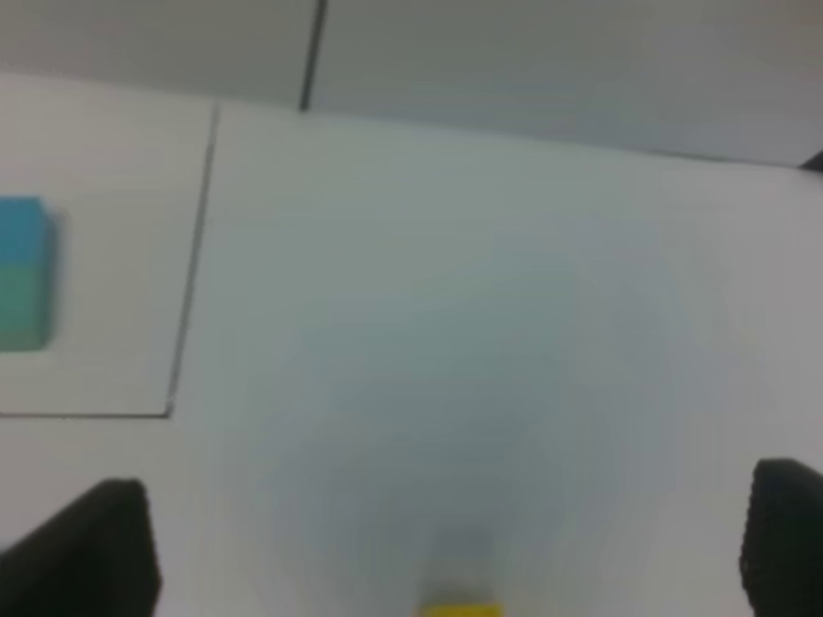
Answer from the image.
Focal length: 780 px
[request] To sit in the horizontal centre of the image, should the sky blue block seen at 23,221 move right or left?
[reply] right
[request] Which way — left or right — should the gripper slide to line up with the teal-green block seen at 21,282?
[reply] left
